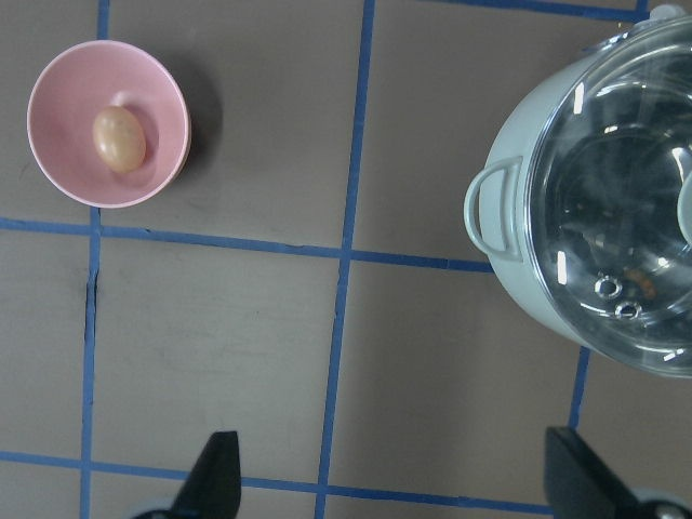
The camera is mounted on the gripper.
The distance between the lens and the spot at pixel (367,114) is 0.459 m.
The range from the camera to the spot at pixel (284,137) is 0.462 m.
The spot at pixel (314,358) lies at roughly 0.486 m from the camera.
